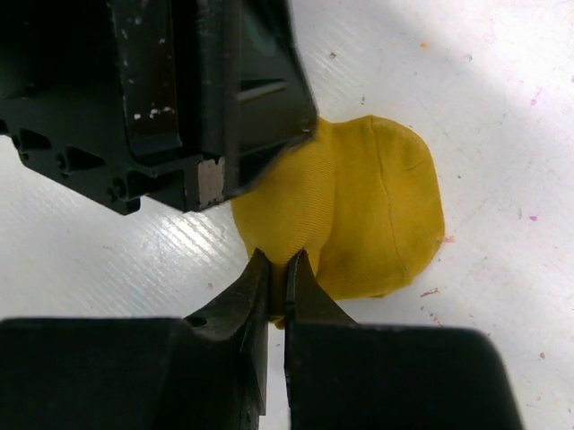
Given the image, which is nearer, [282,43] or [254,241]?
[282,43]

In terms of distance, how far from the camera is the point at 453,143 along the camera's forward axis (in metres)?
0.166

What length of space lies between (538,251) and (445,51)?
0.345 ft

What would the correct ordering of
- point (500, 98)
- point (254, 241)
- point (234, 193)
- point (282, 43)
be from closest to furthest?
point (234, 193)
point (282, 43)
point (254, 241)
point (500, 98)

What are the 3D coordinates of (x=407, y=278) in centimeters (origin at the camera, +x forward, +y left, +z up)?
(15.9, -5.1, -2.9)

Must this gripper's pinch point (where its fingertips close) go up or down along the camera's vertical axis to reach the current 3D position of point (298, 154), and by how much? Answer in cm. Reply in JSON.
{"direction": "up", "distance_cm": 4.2}

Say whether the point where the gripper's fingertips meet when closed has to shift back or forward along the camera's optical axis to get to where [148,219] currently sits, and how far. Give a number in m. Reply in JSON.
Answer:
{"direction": "forward", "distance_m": 0.023}

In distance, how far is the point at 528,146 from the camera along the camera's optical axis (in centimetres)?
16.5

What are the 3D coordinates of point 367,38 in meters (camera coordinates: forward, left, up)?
(0.165, -0.034, 0.082)

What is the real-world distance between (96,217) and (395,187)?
0.144 metres

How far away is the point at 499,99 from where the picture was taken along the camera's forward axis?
165 mm

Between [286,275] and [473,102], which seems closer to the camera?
[286,275]

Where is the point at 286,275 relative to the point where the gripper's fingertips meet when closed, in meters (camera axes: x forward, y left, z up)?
(-0.035, -0.003, -0.002)

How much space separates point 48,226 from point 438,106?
19.9 centimetres

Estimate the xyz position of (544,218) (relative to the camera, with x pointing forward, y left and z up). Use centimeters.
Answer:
(16.6, -12.0, -0.2)

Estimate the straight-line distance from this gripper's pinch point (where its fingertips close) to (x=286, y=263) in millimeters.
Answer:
25

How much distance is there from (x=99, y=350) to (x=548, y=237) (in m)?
0.194

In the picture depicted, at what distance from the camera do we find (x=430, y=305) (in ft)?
0.559

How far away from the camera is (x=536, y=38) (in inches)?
6.40

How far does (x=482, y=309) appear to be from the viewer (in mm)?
170

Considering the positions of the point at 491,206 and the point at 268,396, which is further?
the point at 491,206

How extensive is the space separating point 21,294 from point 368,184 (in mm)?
181

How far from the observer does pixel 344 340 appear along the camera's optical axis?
0.107ft

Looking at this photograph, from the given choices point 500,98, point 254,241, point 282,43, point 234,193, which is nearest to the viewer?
point 234,193

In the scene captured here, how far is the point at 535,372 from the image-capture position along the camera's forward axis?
0.558 feet

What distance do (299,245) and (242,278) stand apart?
3.5 centimetres

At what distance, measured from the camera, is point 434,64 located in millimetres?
165
